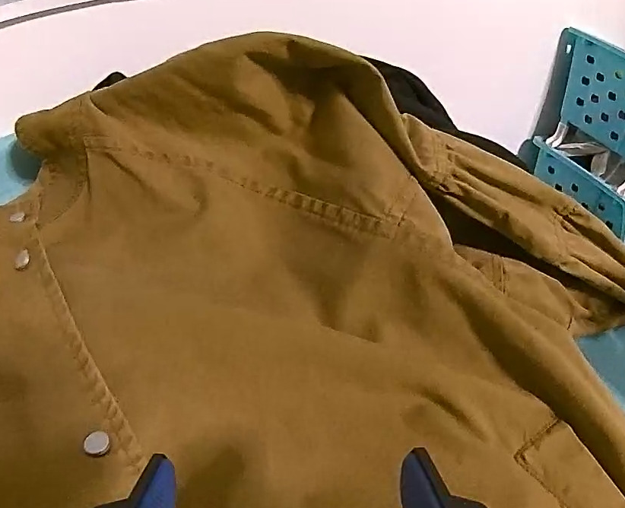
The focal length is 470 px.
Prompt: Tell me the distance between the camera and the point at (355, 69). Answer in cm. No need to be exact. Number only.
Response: 24

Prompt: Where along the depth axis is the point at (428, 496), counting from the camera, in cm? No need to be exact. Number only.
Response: 9

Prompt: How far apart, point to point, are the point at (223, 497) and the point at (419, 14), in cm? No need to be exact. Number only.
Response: 51

